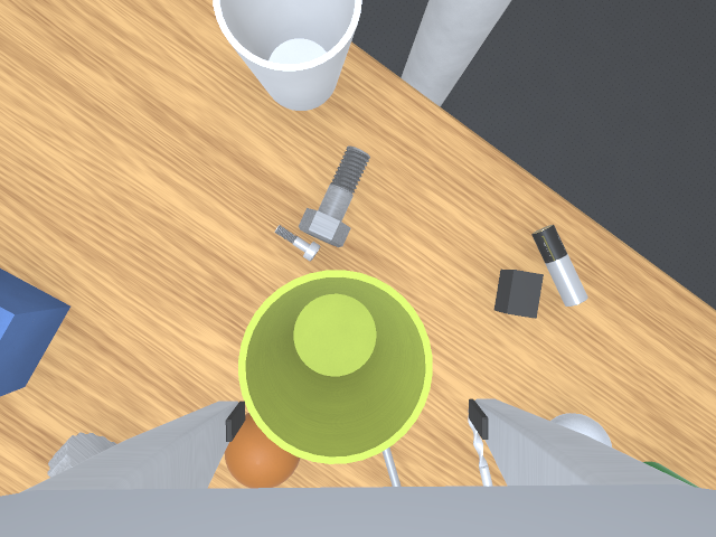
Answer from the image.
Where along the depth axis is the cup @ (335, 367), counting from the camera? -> ~12.4 inches
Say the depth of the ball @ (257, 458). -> ~10.8 inches
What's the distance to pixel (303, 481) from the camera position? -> ~12.6 inches
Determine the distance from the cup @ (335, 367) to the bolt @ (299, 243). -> ~3.1 inches
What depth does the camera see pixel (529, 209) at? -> ~12.8 inches
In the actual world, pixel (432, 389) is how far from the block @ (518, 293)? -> ~3.2 inches
